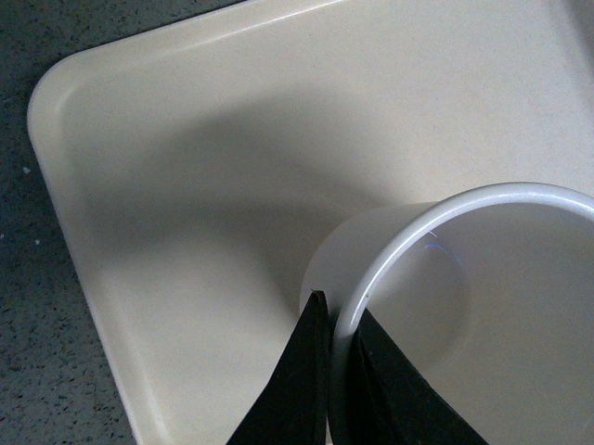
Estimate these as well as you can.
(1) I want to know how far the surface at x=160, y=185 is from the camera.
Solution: 6.9 in
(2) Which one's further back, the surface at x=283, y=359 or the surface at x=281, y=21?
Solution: The surface at x=281, y=21
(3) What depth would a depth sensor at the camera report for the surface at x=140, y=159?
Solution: 6.9 in
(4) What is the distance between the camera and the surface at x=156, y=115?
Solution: 7.0 in
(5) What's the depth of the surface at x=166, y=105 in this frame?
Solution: 7.1 in
